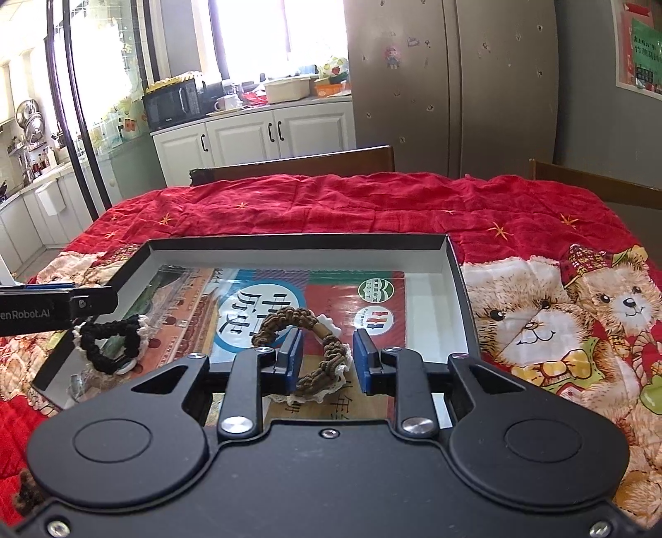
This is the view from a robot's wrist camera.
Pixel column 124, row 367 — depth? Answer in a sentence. Pixel column 124, row 367 appears at a camera distance of 198 mm.
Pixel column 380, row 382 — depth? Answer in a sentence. Pixel column 380, row 382 appears at a camera distance of 89 mm.
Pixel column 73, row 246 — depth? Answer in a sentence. Pixel column 73, row 246 appears at a camera distance of 421 mm.
